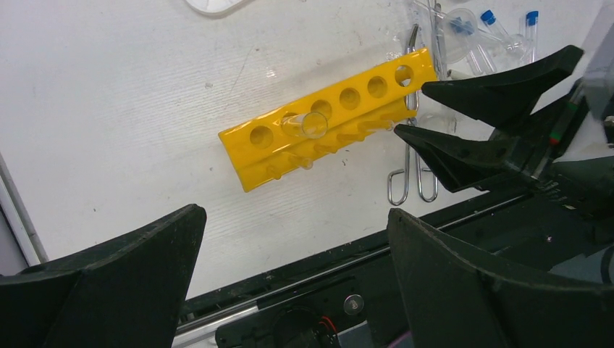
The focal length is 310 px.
Q1. To sit in the horizontal centre of the image, should the blue cap located at (486, 17) move right or left?
A1. left

Q2. what's the camera-frame offset from the blue cap located at (486, 17) to the yellow holed rack located at (361, 103) (left/right, up/down, forward/back)? Report lengths in cm. Use signs: + is right and down and forward.
A2. -19.3, 14.5, -11.1

